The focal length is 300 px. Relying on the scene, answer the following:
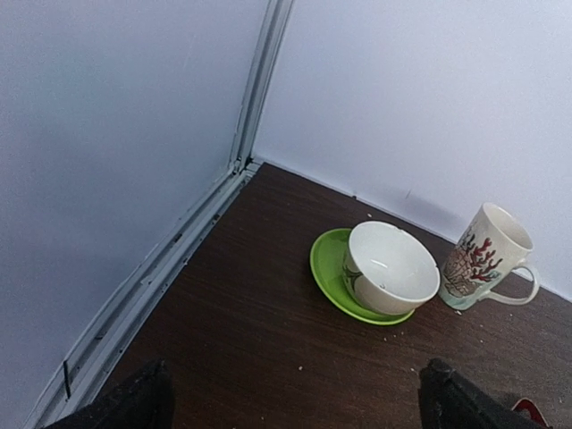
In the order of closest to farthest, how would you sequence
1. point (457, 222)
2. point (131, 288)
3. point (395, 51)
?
1. point (131, 288)
2. point (395, 51)
3. point (457, 222)

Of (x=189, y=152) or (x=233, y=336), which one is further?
(x=189, y=152)

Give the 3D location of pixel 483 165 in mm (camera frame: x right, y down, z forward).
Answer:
(333, -101, 452)

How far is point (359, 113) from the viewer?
1.546ft

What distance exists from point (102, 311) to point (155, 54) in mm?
243

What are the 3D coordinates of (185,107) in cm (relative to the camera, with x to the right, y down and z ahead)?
(-11.7, -12.5, 29.5)

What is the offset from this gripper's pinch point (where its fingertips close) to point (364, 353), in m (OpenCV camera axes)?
(0.073, 0.085, 0.199)

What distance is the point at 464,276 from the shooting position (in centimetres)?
35.3

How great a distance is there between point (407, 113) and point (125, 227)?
0.438m

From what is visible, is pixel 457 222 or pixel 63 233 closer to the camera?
pixel 63 233

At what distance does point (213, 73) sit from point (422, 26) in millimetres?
319

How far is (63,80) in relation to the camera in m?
0.128

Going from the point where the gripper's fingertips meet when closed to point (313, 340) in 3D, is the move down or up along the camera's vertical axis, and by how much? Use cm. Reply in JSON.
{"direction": "down", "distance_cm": 6.5}

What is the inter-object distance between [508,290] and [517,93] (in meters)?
0.354

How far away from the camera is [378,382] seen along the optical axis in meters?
0.268

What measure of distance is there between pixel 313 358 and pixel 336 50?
0.436 m

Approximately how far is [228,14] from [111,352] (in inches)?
14.41

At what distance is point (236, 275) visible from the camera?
1.052 ft

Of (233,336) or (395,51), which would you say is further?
(395,51)

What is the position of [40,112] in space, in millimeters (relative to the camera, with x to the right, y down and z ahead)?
(-144, -63, 122)

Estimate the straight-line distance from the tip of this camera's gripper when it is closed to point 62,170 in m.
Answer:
0.190

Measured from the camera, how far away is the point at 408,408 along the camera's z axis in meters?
0.251

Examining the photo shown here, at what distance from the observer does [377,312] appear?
1.000ft

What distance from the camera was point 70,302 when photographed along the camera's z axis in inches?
8.01

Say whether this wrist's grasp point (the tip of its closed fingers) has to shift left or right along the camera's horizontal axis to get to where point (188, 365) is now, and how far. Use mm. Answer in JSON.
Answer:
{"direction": "left", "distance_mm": 92}

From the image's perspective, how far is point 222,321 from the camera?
0.898 feet

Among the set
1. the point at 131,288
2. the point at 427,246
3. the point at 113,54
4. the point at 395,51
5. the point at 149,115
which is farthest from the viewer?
the point at 427,246
